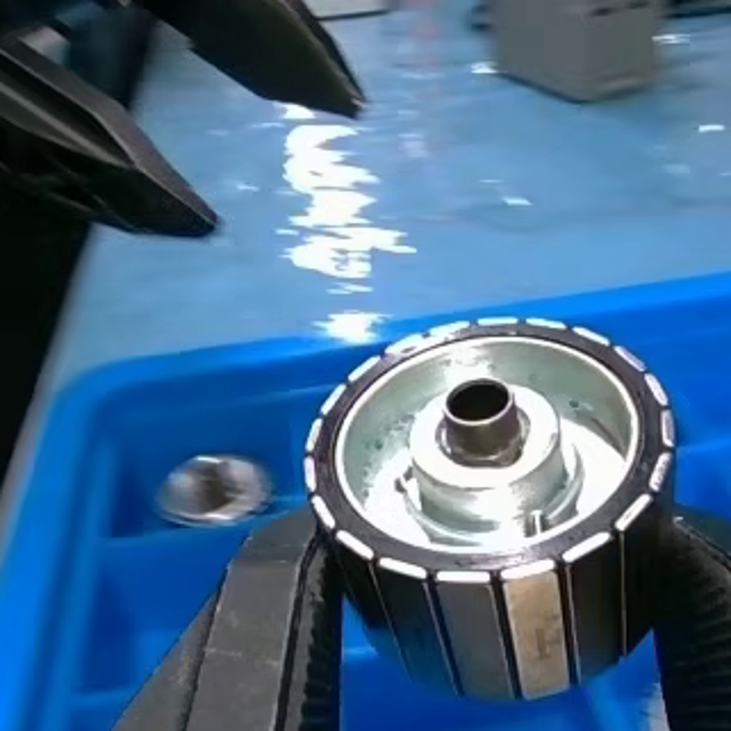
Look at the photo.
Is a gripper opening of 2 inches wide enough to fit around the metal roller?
Yes

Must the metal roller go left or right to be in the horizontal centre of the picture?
Left

